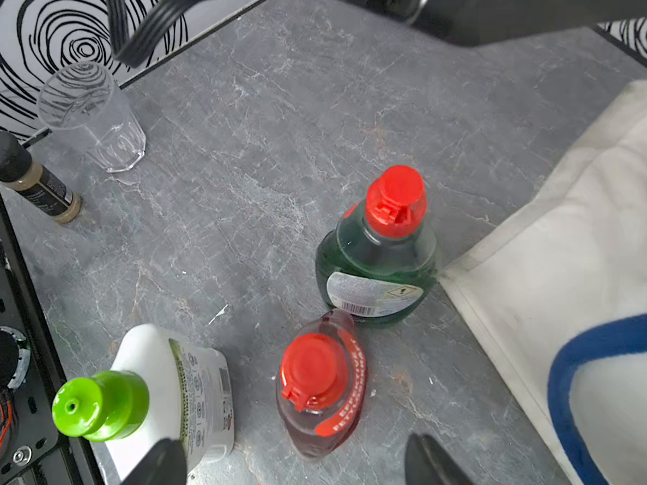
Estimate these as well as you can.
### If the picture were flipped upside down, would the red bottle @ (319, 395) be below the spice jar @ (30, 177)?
No.

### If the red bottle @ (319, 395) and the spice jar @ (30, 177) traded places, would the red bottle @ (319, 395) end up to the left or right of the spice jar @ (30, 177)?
Left.

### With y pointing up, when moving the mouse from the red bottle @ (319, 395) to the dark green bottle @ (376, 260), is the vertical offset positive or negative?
Positive.

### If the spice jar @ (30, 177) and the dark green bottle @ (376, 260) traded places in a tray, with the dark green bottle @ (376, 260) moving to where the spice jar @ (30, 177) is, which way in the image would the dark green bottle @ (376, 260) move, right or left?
Left.

